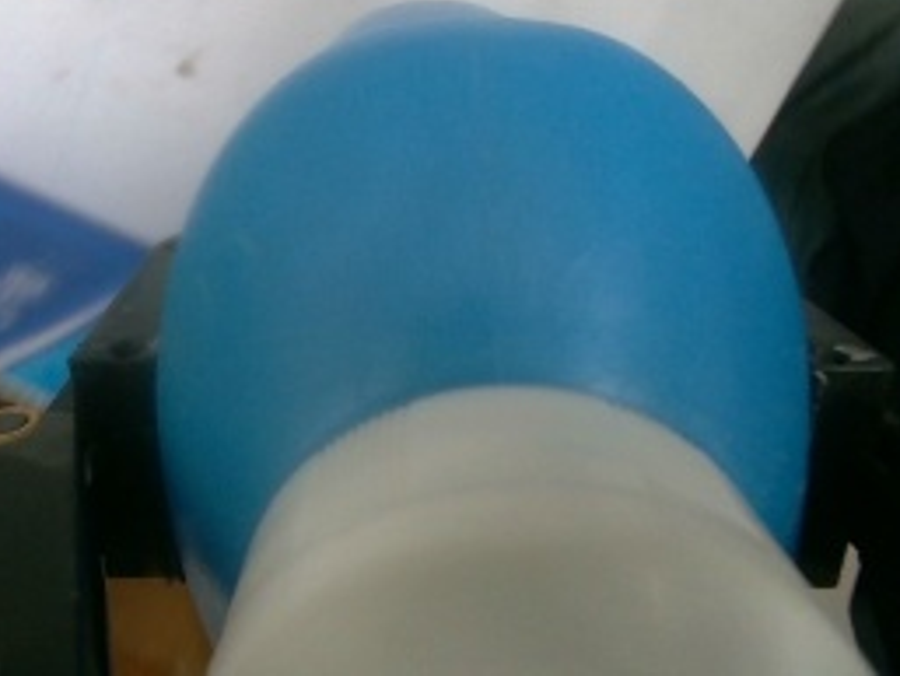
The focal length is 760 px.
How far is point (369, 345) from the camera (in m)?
0.065
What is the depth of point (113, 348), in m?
0.081
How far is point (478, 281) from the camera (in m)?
0.065
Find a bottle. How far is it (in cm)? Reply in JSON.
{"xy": [485, 359], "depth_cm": 6.3}
